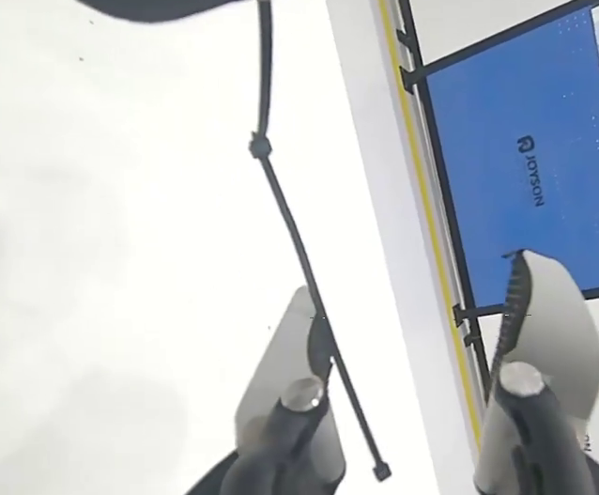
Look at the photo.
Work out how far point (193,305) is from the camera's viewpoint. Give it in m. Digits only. 0.304
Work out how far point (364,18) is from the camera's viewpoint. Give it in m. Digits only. 2.311
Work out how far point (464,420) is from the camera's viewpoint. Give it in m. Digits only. 2.072
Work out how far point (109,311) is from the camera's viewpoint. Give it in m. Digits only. 0.265
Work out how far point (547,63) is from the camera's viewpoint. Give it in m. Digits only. 2.089
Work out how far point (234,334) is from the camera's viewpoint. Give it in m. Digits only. 0.321
